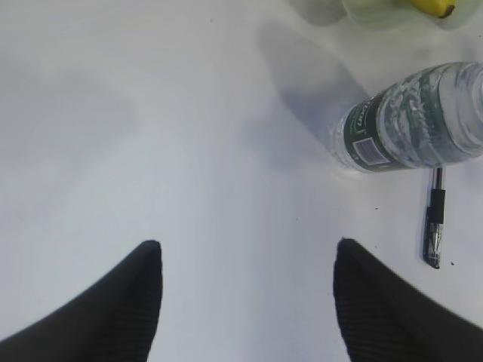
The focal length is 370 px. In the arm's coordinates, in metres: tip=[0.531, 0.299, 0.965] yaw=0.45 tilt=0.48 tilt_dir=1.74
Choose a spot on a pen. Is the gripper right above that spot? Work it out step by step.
Pen: at (435, 213)
Going straight down, the gripper lands at: (212, 228)
Offset right in the picture: about 0.193 m
Offset up in the picture: about 0.013 m
Picture right, in the arm's axes = (cos(yaw), sin(yaw)) = (cos(0.45), sin(0.45)) = (0.900, 0.435)
Picture up, in the arm's axes = (-sin(yaw), cos(yaw)) = (-0.435, 0.900)
Move = offset right * picture right + offset up * picture up = 0.193 * (0.900, 0.435) + 0.013 * (-0.435, 0.900) = (0.168, 0.096) m
New position = tip + move = (0.531, 0.299) + (0.168, 0.096) = (0.699, 0.395) m
Distance to move = sqrt(0.168^2 + 0.096^2) = 0.193 m
Lined up (within 0.02 m)? 0.193 >= 0.02, so no
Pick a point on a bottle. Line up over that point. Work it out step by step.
Bottle: at (423, 122)
Going straight down, the gripper lands at: (212, 228)
Offset right in the picture: about 0.108 m
Offset up in the picture: about 0.065 m
Picture right, in the arm's axes = (cos(yaw), sin(yaw)) = (cos(0.45), sin(0.45)) = (0.900, 0.435)
Picture up, in the arm's axes = (-sin(yaw), cos(yaw)) = (-0.435, 0.900)
Move = offset right * picture right + offset up * picture up = 0.108 * (0.900, 0.435) + 0.065 * (-0.435, 0.900) = (0.069, 0.105) m
New position = tip + move = (0.531, 0.299) + (0.069, 0.105) = (0.600, 0.404) m
Distance to move = sqrt(0.069^2 + 0.105^2) = 0.126 m
Lined up already (within 0.02 m)? 0.126 >= 0.02, so no
